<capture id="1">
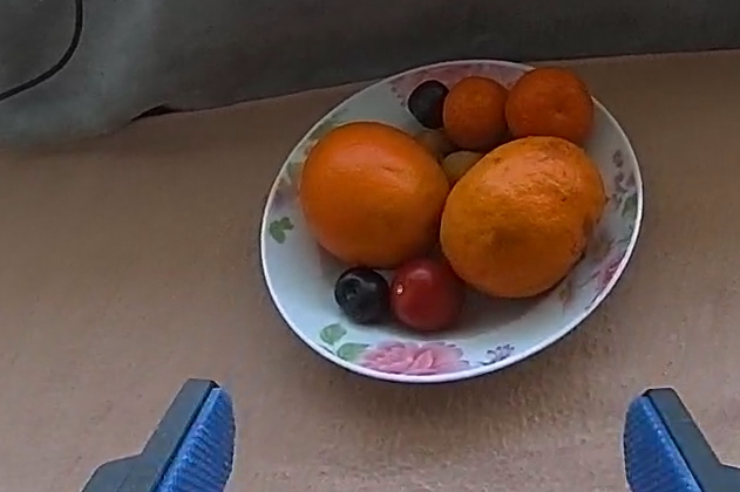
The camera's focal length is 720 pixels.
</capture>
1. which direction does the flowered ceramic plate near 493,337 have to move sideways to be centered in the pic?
left
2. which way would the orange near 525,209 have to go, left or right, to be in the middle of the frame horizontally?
left
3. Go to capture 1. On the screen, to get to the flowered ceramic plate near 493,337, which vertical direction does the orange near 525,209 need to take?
down
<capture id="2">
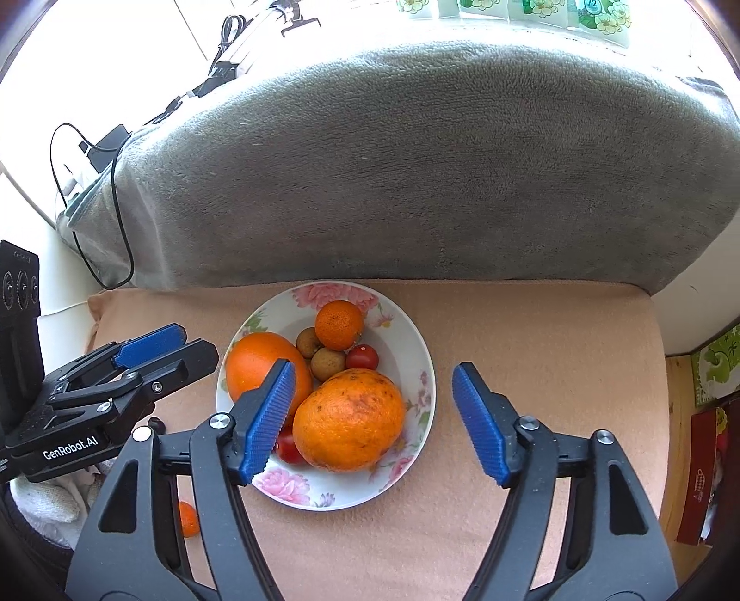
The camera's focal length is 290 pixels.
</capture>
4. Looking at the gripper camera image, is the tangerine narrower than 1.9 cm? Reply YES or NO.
NO
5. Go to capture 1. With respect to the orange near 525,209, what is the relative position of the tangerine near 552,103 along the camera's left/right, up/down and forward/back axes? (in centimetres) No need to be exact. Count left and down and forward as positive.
(-2, -5, 5)
